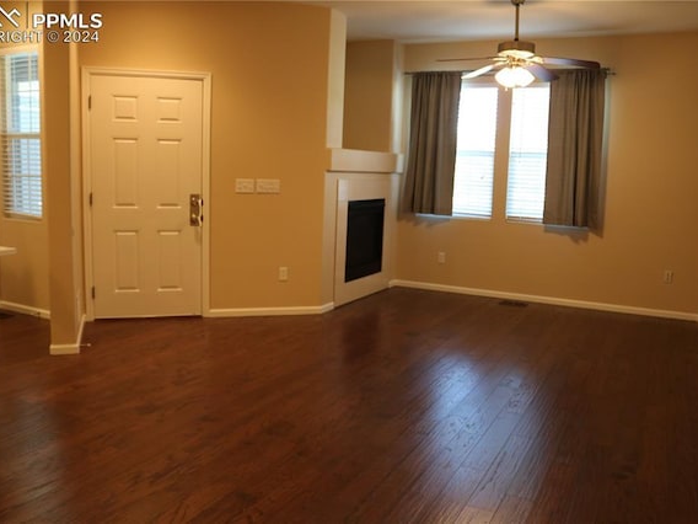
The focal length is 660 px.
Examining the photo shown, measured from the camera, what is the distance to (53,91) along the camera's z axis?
4295 millimetres

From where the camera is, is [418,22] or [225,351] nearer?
[225,351]

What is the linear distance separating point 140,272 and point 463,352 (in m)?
2.78

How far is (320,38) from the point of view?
575cm

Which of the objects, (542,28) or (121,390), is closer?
(121,390)

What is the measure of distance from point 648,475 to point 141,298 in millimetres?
4122

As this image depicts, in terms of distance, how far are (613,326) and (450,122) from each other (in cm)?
270

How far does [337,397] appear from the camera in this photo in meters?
3.94

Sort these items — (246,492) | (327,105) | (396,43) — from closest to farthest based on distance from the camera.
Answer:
1. (246,492)
2. (327,105)
3. (396,43)

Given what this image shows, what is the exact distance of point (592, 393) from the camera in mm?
4197

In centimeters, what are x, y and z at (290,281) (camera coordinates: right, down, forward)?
(-53, 17, 597)

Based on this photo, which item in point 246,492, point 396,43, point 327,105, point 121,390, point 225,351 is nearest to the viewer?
point 246,492

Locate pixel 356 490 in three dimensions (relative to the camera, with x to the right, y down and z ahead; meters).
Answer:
(0.03, 0.99, 2.85)

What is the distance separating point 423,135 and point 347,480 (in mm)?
4932

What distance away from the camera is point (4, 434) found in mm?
3256

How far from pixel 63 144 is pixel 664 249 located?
541 centimetres

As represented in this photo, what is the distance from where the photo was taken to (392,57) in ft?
23.0

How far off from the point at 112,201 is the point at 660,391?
437 cm

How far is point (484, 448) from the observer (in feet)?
10.9

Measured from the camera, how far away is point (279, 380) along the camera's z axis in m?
4.20

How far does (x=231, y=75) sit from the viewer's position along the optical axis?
5.57 metres

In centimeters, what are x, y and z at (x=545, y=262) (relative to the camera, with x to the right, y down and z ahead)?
(206, 1, 692)

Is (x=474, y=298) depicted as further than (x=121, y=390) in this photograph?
Yes
